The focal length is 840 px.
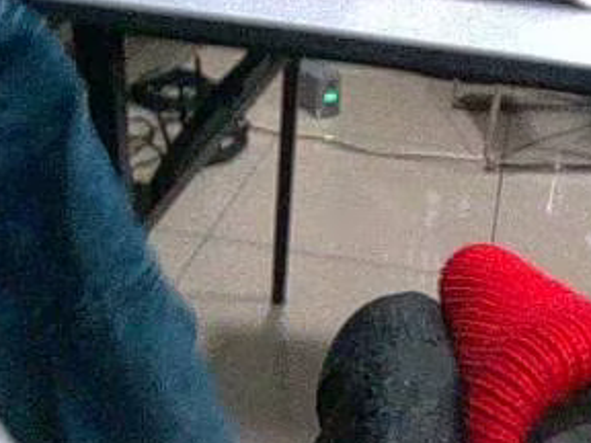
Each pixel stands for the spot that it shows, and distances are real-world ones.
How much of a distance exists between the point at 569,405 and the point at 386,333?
0.020 metres

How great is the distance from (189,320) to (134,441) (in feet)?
0.224

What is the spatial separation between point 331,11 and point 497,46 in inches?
4.55

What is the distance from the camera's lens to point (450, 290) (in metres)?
0.088

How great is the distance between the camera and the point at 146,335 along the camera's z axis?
0.413 m

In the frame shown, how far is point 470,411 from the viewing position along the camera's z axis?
0.064 m

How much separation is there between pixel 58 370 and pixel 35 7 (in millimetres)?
263

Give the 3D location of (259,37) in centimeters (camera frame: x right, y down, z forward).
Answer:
(-2.2, -11.6, 54.5)

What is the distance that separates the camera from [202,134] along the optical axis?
0.857 meters

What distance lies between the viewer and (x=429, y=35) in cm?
53.4

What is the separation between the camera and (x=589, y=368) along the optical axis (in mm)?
65

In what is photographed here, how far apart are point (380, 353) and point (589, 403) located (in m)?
0.019

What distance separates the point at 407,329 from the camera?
0.259 ft

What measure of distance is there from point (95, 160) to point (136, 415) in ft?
0.425

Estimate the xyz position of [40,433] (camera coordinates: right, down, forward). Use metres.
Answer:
(-0.133, 0.112, 0.451)

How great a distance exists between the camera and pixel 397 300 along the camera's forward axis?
88 millimetres

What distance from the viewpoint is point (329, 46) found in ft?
1.758

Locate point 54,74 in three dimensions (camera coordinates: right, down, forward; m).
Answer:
(-0.100, -0.061, 0.369)
